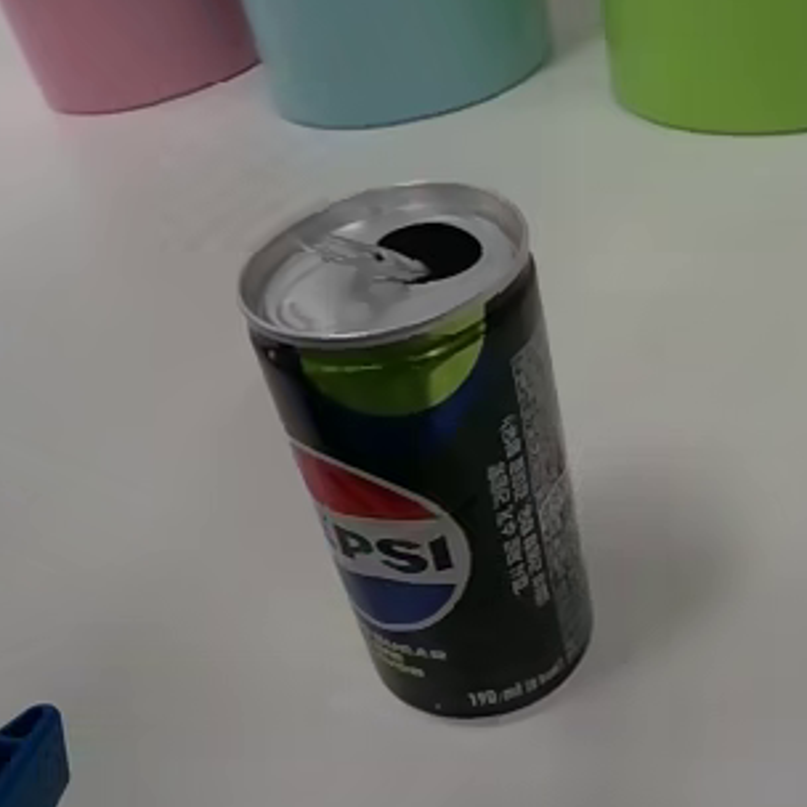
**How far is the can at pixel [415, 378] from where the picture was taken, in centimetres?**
Approx. 16.7 centimetres

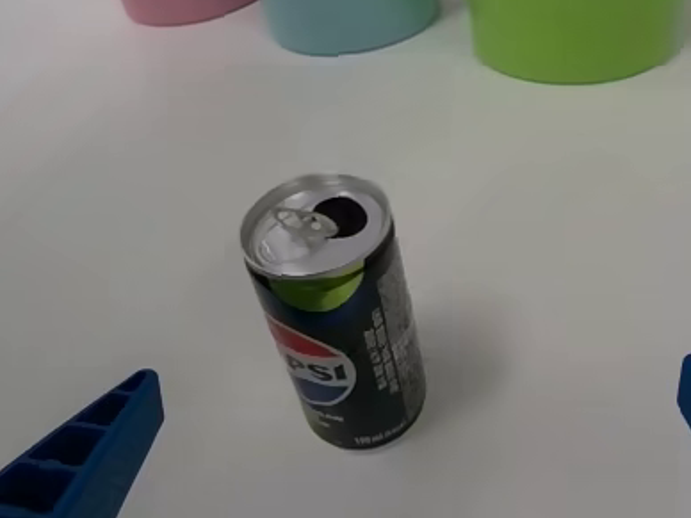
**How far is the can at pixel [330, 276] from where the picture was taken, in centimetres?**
Approx. 21.8 centimetres

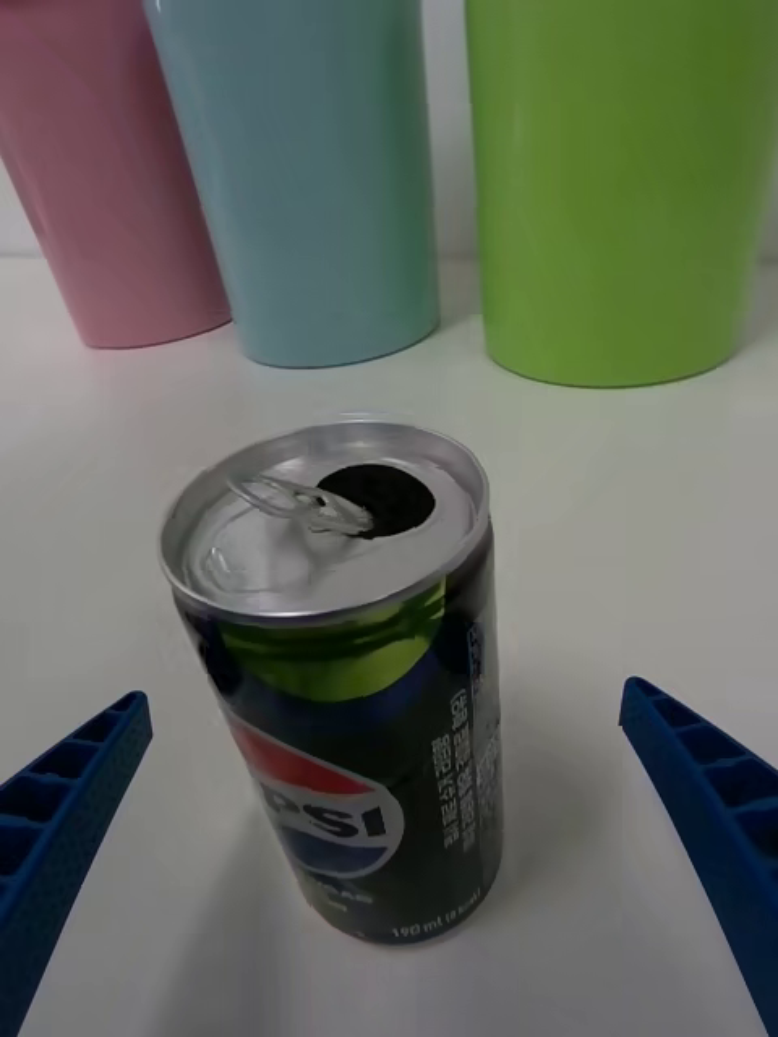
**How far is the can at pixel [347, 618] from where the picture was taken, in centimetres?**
Approx. 8.0 centimetres

